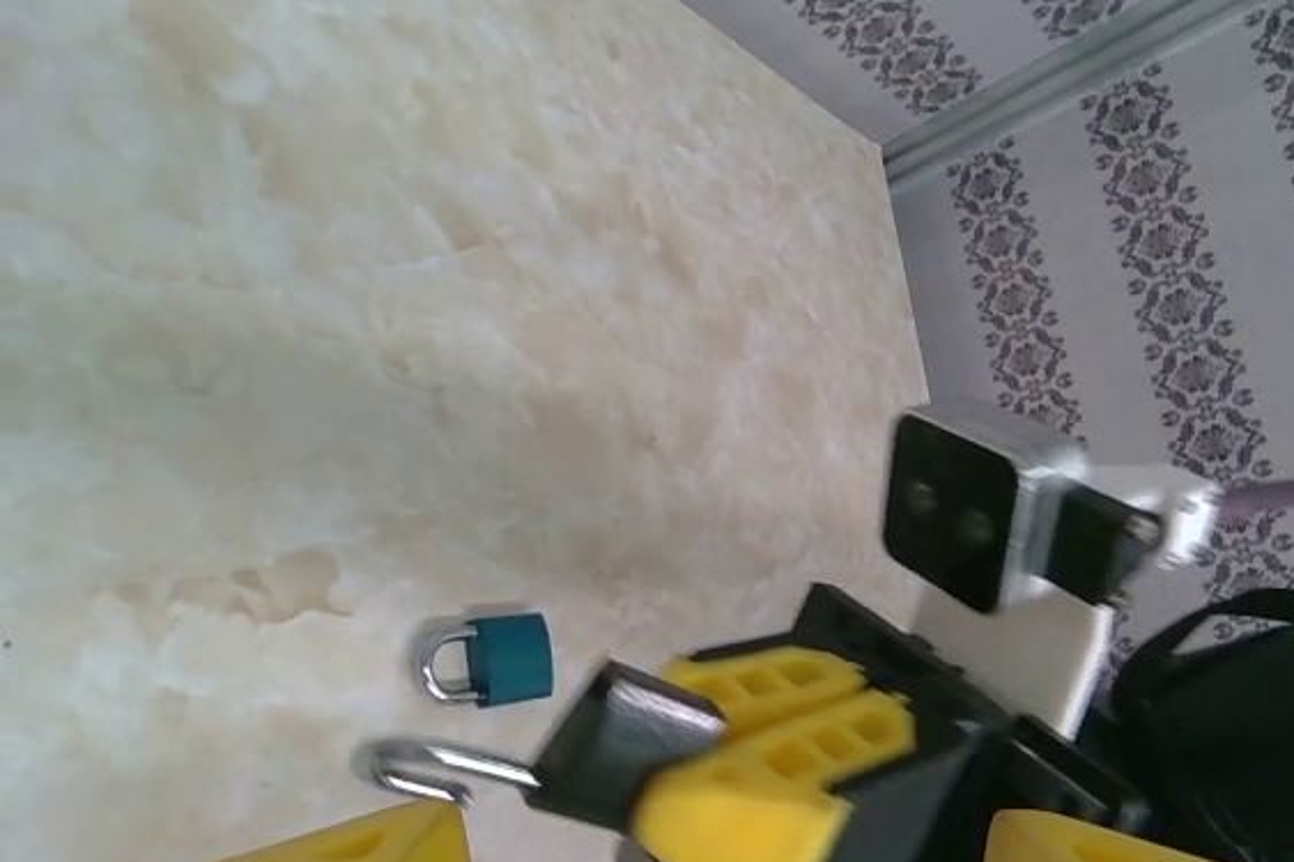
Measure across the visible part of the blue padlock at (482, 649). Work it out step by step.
Physical size ≈ 3.5 cm
Endpoints: (479, 620), (490, 704)
Apparent size = √((490 - 479)² + (704 - 620)²) = 85 px
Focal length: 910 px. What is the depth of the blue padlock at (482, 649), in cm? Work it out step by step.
Distance from the camera = focal length × physical size / apparent size = 910 × 3.5 / 85 = 37.5 cm
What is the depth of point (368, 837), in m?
0.082
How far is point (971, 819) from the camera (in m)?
0.204
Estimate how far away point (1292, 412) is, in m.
0.696
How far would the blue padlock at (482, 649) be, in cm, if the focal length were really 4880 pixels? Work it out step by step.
Distance from the camera = focal length × physical size / apparent size = 4880 × 3.5 / 85 = 200.9 cm
